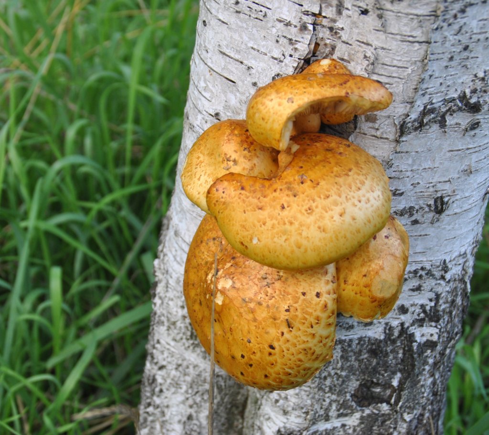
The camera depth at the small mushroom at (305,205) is 443 millimeters.
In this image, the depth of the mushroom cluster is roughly 443 millimeters.
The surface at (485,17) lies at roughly 458 millimeters from the camera.
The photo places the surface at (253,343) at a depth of 485 millimeters.
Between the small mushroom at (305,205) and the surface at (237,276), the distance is 74 millimeters.
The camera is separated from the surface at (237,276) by 490 millimeters.
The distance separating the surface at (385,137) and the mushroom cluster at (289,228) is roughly 98 millimeters.
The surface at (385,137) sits 494 millimeters from the camera.
